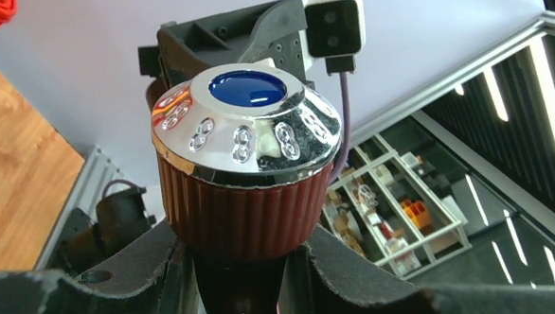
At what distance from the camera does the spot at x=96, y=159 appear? Around 0.798 meters.
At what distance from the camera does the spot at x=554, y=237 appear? Around 4.055 meters.
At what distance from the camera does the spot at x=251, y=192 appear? Around 0.071 meters.
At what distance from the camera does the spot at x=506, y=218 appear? Around 4.454 meters.
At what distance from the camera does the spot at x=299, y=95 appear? Around 0.080 meters.
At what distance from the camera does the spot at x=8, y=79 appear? Around 0.728 meters.
